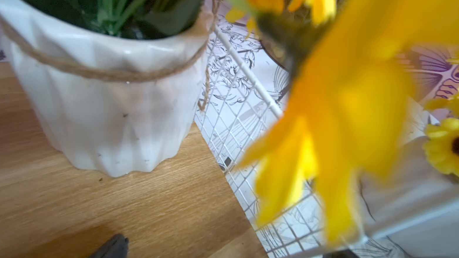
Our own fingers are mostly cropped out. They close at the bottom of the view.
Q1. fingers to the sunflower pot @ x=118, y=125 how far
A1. approximately 2.9 inches

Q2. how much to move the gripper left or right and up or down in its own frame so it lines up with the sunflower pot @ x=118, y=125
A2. 1.9 inches left, 2.0 inches up

